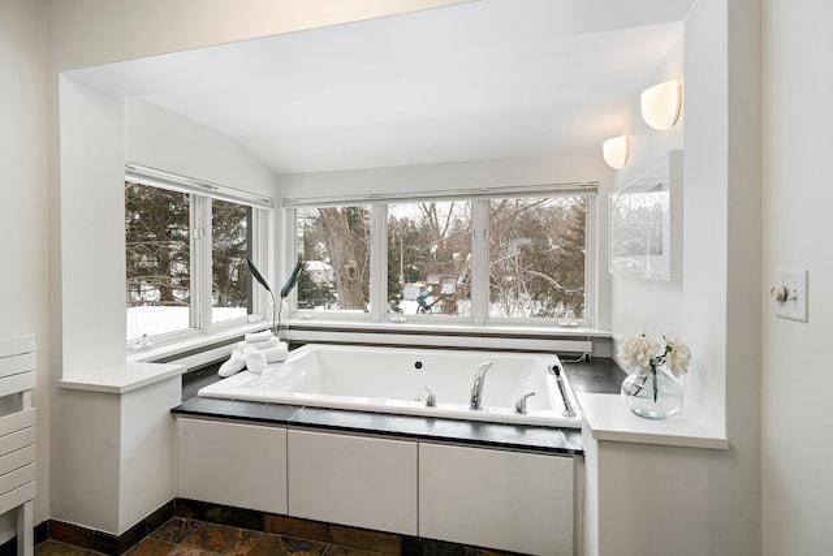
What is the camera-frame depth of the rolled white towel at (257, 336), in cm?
259.0
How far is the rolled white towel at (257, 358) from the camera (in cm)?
234.8
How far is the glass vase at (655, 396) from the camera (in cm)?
121.3
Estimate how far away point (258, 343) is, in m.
2.581
